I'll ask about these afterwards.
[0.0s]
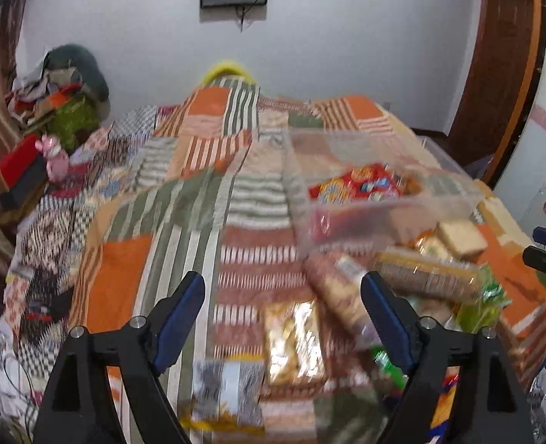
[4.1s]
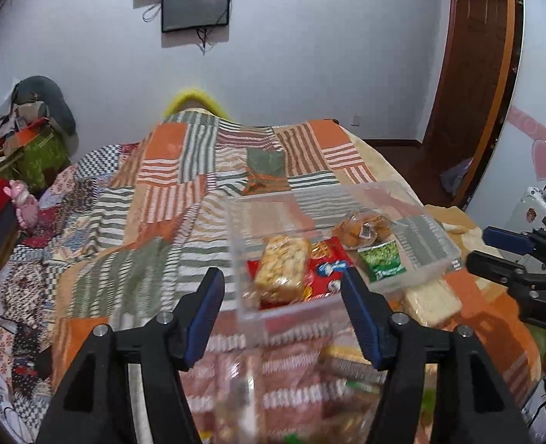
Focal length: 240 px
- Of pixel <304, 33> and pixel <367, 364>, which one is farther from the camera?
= pixel <304, 33>
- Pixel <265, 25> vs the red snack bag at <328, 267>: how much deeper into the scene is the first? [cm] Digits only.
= 82.1
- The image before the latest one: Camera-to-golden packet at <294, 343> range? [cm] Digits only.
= 17.1
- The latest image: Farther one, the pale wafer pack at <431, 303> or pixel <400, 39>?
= pixel <400, 39>
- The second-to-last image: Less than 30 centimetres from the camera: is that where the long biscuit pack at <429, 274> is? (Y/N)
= Y.
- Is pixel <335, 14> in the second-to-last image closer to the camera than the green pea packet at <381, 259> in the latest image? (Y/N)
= N.
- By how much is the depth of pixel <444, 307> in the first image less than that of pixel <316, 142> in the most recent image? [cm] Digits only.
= 54.1
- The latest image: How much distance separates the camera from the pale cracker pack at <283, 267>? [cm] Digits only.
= 22.7
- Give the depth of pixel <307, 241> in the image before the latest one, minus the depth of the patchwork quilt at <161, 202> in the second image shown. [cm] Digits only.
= -29.1
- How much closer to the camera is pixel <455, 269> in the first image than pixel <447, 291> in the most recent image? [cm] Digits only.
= 5.2
